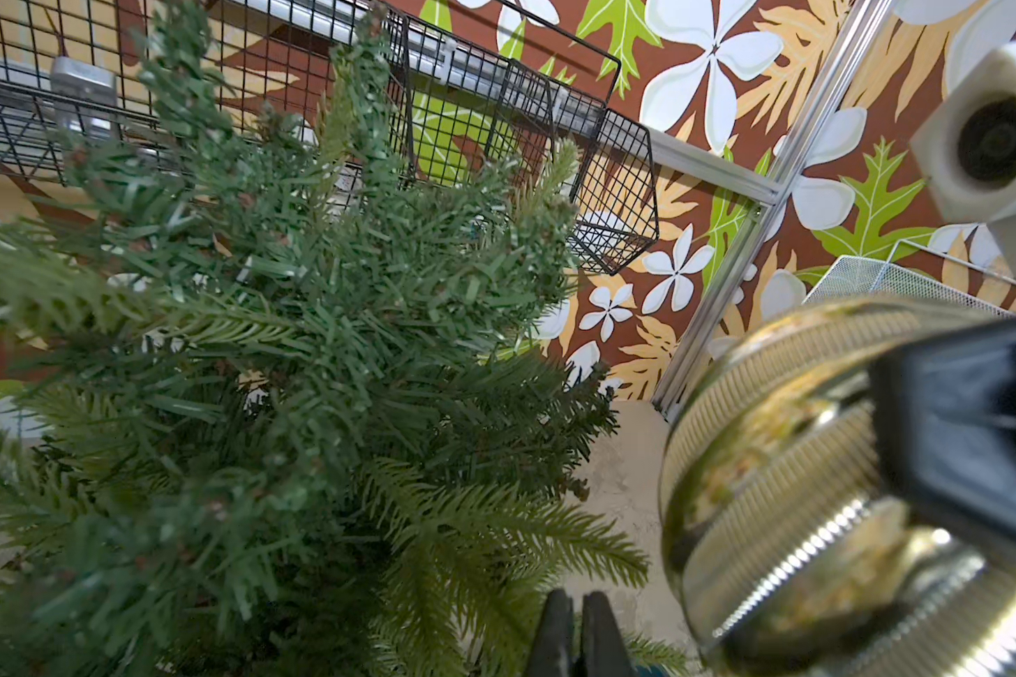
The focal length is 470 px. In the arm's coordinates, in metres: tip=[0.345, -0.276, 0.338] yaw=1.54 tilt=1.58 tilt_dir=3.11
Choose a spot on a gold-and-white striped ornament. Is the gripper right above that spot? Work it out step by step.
Gold-and-white striped ornament: pixel (814, 521)
Going straight down, the gripper lands at: (576, 620)
Offset right in the image ≈ 0.012 m
Offset up in the image ≈ -0.019 m (measured in the arm's xy plane; from this camera angle, the point appears above the landing spot)
Image right, in the arm's axes = (cos(yaw), sin(yaw)) = (cos(1.54), sin(1.54)) = (0.031, 1.000)
Image up, in the arm's axes = (-sin(yaw), cos(yaw)) = (-1.000, 0.031)
Move = offset right × image right + offset up × image up = 0.012 × (0.031, 1.000) + (-0.019) × (-1.000, 0.031) = (0.019, 0.011) m
Goal = tip + move = (0.345, -0.276) + (0.019, 0.011) = (0.364, -0.265) m
Distance to move = √(0.019² + 0.011²) = 0.022 m
Lined up (within 0.02 m)? 0.022 ≥ 0.02, so no
